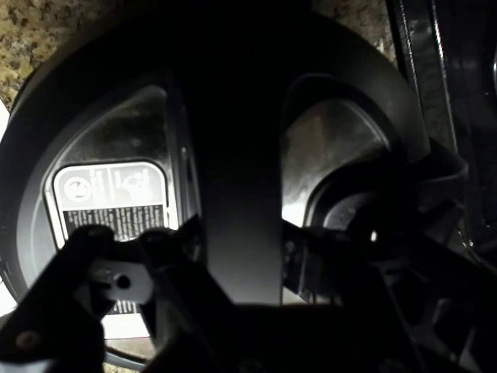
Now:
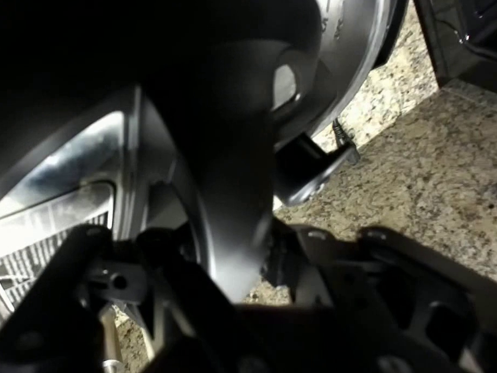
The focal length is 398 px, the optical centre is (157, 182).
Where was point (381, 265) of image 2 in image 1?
on the gripper
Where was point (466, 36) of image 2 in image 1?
[470, 242]
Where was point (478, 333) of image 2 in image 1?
on the gripper
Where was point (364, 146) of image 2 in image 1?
hidden
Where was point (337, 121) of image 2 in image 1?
hidden
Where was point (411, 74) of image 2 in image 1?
hidden
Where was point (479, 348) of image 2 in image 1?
on the gripper
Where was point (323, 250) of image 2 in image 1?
on the gripper
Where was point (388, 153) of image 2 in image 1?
hidden
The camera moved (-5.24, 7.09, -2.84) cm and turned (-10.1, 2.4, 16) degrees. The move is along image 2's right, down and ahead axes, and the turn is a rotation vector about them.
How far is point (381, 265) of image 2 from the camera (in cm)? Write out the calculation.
Match in image 1: it moves with the camera, so can't triangulate
Estimated depth ≈ 12.0 cm
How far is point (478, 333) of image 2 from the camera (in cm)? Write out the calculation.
Match in image 1: it moves with the camera, so can't triangulate
Estimated depth ≈ 9.7 cm
